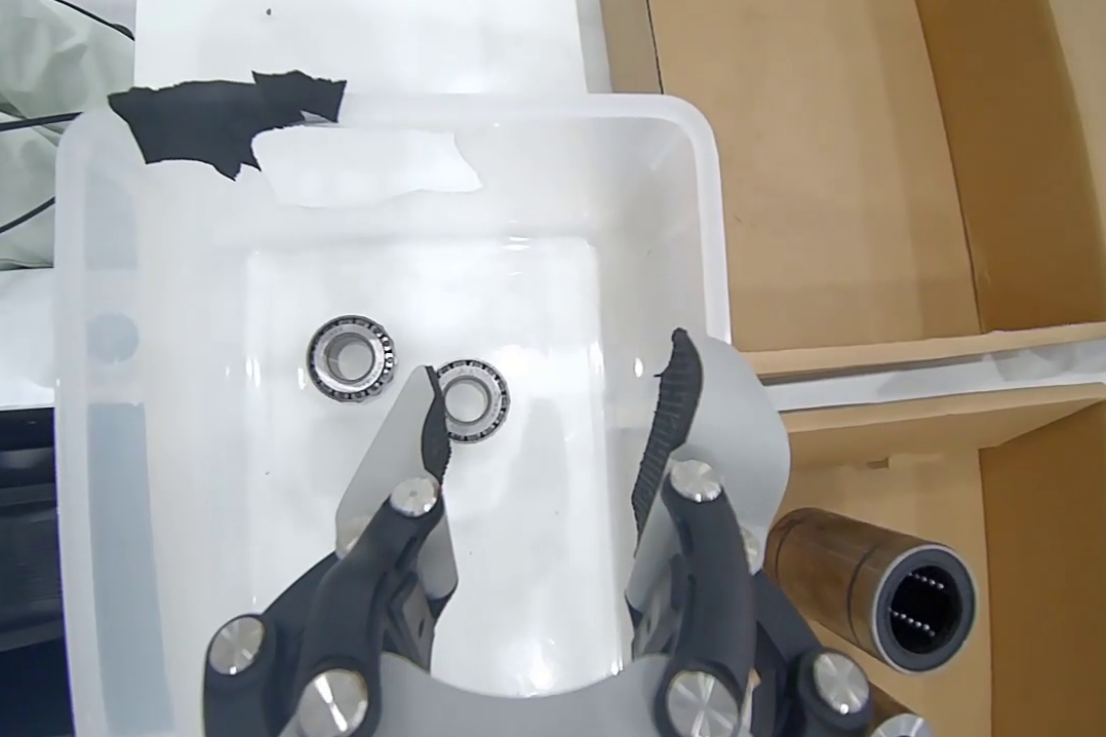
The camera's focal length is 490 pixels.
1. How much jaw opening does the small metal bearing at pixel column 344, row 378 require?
around 3.7 centimeters
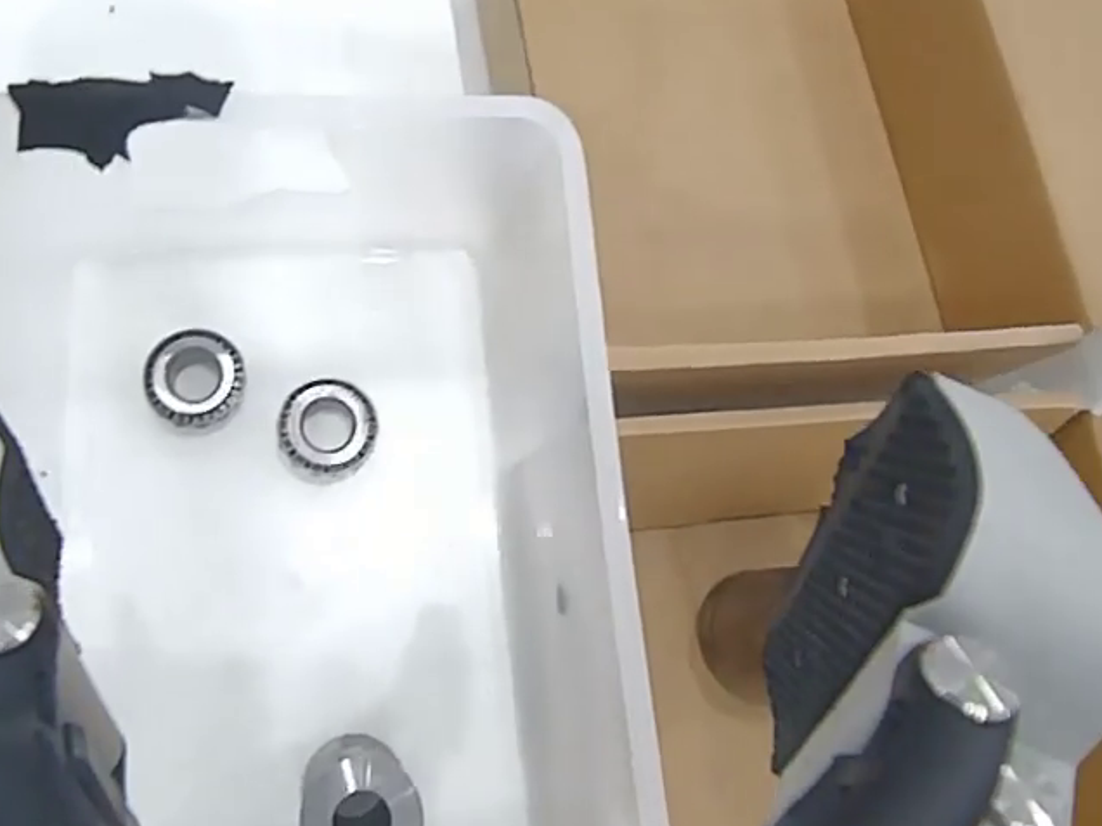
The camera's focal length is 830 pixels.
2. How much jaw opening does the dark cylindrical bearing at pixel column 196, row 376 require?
around 3.7 centimeters
